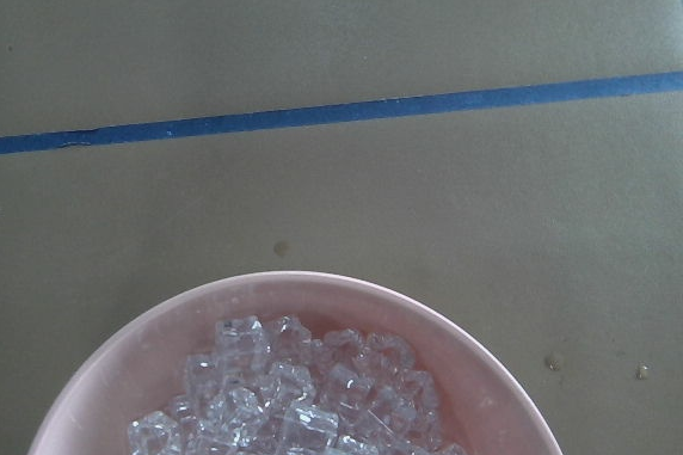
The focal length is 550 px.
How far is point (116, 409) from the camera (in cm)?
23.8
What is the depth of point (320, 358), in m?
0.254
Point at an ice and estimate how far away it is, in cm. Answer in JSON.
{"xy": [153, 434], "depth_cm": 25.5}
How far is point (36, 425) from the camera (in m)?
0.302
